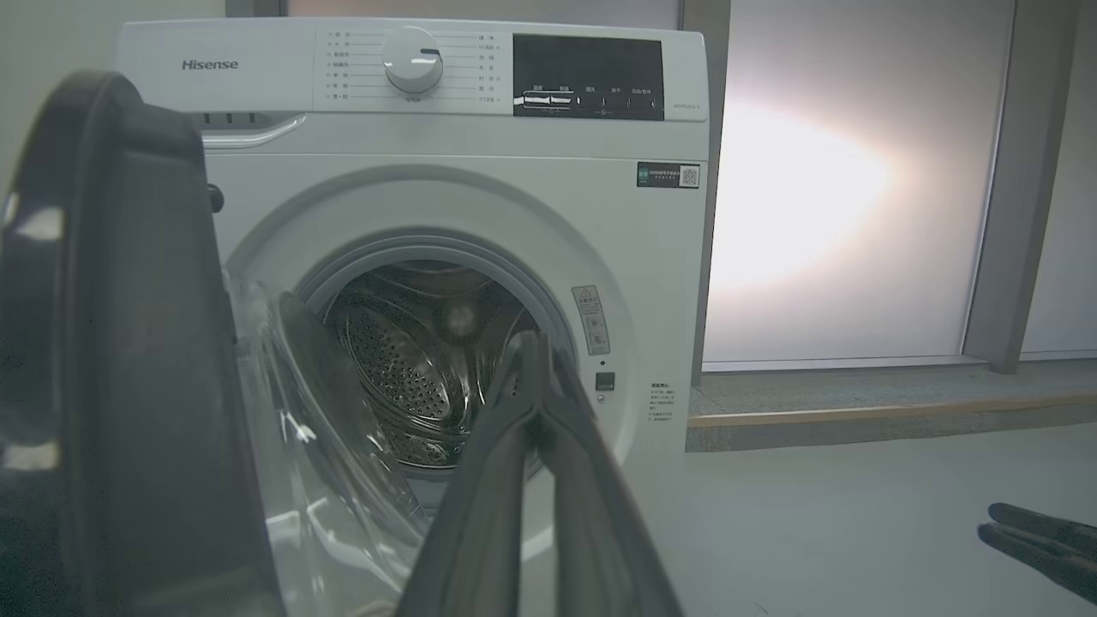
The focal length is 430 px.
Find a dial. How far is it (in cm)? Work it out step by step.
Location: (409, 52)
Edges: (385, 69), (438, 51)
Span in pixels = sqrt((438 - 385)^2 + (69 - 51)^2) = 56 px
True span ≈ 5.2 cm
Distance from the camera = focal length * true span / span in pixels = 430 * 5.2 / 56 = 39.9 cm
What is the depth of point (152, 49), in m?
0.368
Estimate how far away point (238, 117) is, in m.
0.388
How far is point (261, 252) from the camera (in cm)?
42.4
